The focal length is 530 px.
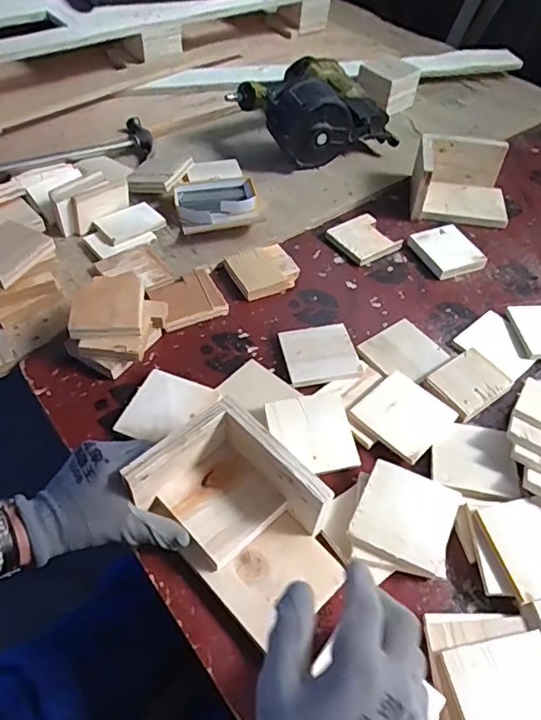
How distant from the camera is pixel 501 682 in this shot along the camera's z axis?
0.436m

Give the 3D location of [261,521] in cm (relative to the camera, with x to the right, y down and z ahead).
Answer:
(-0.8, 15.3, 50.1)

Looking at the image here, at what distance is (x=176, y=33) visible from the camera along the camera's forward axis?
0.950 m

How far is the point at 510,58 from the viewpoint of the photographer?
1.158m

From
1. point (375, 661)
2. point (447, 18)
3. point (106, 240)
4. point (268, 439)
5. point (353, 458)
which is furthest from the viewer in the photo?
point (447, 18)

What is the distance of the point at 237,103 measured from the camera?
937 millimetres

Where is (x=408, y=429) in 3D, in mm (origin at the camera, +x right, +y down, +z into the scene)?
(155, 78, 595)

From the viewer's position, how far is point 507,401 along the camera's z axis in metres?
0.643

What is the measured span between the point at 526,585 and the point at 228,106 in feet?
2.814

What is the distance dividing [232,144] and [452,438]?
0.679m

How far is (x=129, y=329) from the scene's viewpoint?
60.6 cm

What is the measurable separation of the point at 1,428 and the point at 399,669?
1.261 meters

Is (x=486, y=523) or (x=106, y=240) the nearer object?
(x=486, y=523)

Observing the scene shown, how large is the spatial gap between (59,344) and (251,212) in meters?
0.360

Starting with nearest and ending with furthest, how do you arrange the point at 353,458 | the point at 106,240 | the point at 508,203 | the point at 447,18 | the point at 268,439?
the point at 268,439 < the point at 353,458 < the point at 106,240 < the point at 508,203 < the point at 447,18

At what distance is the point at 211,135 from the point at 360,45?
20.36 inches

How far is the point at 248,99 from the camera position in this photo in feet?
3.051

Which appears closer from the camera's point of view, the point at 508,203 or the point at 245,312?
the point at 245,312

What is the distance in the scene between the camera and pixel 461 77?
3.918 ft

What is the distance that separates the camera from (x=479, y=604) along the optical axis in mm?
500

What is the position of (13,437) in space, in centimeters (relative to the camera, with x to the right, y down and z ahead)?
(-65.0, 19.7, 134.1)

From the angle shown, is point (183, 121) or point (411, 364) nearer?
point (411, 364)

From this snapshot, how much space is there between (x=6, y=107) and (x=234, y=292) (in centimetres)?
45.7
